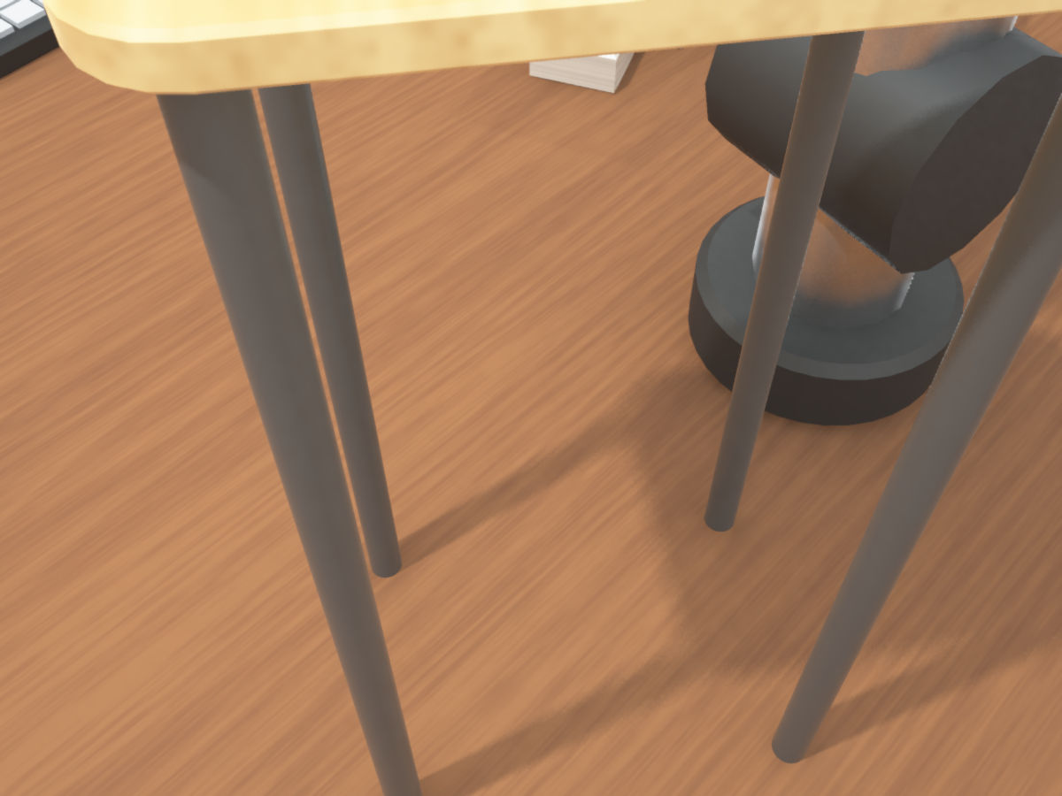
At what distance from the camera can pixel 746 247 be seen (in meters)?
0.426

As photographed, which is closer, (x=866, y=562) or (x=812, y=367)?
(x=866, y=562)

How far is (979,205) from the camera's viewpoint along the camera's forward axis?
354mm

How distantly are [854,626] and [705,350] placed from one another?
0.176 metres

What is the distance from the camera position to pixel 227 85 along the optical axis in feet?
0.382

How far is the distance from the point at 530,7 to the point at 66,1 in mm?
48

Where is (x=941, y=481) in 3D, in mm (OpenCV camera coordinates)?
(80, 16, 215)

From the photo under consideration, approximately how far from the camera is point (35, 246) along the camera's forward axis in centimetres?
47.8

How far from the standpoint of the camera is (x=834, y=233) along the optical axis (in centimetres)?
36.7

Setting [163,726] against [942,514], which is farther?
[942,514]

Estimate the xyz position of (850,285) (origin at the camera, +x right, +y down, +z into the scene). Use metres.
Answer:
(0.111, -0.039, 0.382)

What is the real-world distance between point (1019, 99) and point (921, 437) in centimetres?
16.1

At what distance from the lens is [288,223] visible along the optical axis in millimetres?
487

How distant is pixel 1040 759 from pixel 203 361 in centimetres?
32.9

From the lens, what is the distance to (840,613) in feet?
0.869

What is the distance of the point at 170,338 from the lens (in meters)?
0.445

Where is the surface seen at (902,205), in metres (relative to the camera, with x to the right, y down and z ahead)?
(0.108, -0.056, 0.319)

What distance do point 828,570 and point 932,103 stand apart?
0.158 meters

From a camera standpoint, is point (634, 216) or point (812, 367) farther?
point (634, 216)

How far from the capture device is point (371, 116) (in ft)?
1.750

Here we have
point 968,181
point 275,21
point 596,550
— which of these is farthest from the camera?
point 596,550

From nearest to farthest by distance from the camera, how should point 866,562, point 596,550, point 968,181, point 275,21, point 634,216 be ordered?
point 275,21
point 866,562
point 968,181
point 596,550
point 634,216

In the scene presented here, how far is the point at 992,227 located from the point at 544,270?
199 mm
